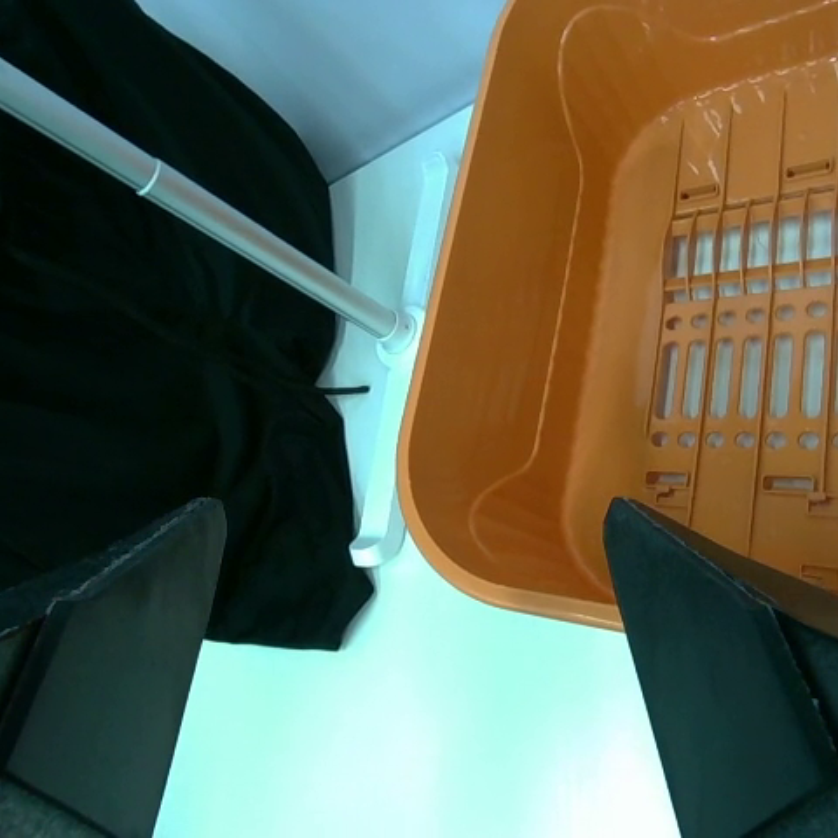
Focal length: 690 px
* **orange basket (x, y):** <552, 351>
